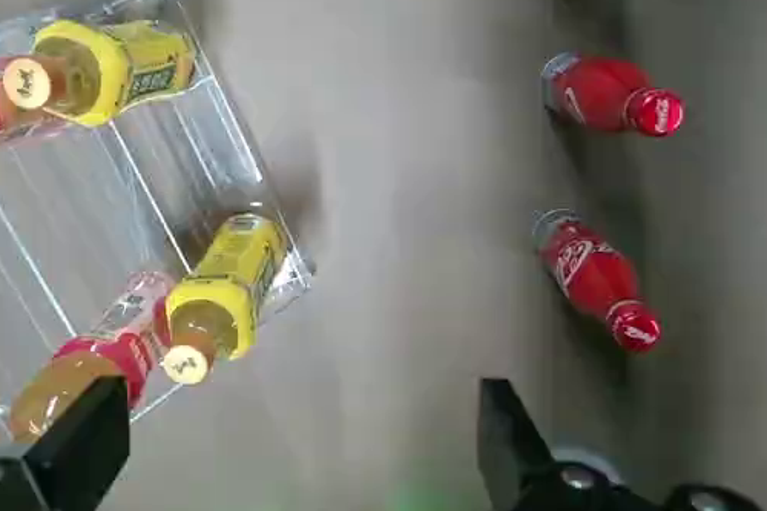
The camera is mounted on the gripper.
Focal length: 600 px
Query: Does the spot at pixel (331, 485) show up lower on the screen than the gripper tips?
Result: Yes.
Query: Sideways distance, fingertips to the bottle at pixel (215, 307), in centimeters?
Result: That's 8.1 cm to the left.
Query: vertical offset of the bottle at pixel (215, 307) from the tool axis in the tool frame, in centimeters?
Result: Shift 5.9 cm down.
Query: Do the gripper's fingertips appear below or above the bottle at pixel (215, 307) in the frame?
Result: In the frame, the gripper's fingertips are below the bottle at pixel (215, 307).
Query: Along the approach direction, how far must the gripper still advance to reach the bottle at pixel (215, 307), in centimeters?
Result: About 24.7 cm along the axis.
